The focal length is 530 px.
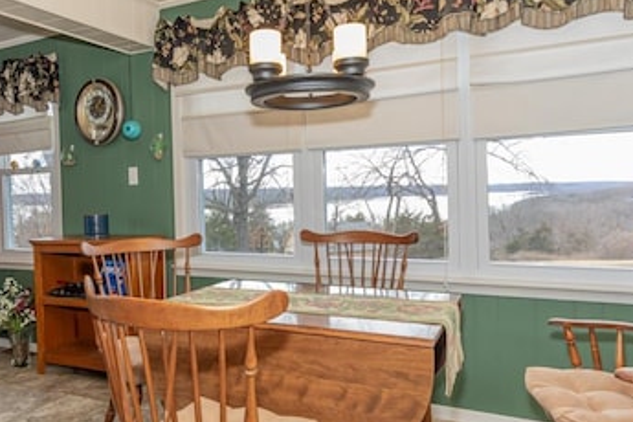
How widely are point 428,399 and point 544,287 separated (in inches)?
51.1

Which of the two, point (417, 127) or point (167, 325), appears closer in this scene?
point (167, 325)

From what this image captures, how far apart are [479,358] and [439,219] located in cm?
72

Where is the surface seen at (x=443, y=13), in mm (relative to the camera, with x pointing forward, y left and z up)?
(2669, -608, 969)

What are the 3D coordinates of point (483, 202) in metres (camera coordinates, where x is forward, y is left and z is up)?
(2.78, -0.82, 0.04)

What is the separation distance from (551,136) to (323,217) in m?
1.24

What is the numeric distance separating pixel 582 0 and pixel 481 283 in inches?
53.4

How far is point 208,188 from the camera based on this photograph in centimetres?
348

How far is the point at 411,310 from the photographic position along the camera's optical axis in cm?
195

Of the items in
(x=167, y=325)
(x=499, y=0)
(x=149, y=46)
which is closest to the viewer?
(x=167, y=325)

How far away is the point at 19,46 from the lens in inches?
154

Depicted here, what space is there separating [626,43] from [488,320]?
55.0 inches

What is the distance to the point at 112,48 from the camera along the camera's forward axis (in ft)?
11.3

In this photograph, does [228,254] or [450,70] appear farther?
[228,254]

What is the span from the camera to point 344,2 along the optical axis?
9.36 ft

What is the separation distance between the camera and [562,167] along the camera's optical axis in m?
2.66

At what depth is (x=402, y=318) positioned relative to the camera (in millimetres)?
1859

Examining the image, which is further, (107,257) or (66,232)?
(66,232)

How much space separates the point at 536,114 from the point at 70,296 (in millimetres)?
2940

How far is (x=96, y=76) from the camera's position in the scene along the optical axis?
3660mm

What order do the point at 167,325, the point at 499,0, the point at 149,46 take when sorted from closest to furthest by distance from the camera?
the point at 167,325, the point at 499,0, the point at 149,46

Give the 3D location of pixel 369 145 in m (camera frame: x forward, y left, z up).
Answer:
(2.95, -0.28, 0.36)

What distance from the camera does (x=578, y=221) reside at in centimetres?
264
